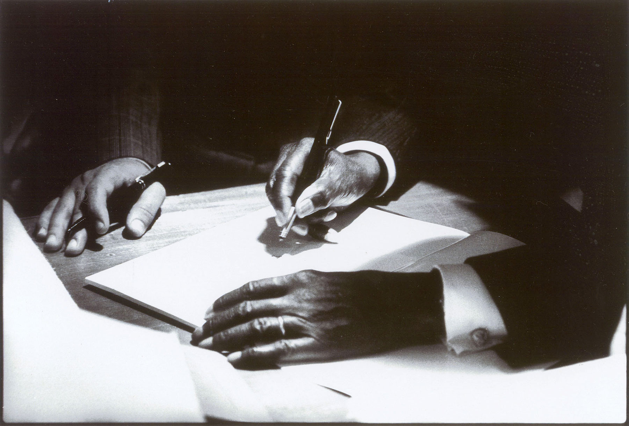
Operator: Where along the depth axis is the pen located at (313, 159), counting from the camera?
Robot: 460 millimetres
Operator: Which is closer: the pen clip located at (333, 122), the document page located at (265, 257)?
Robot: The document page
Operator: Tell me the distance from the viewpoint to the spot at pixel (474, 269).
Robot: 337 millimetres
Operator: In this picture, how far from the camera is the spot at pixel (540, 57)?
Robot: 393 millimetres
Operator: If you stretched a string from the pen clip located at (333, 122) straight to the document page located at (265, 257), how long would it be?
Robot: 155 millimetres
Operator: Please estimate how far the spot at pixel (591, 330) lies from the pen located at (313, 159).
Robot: 268 millimetres
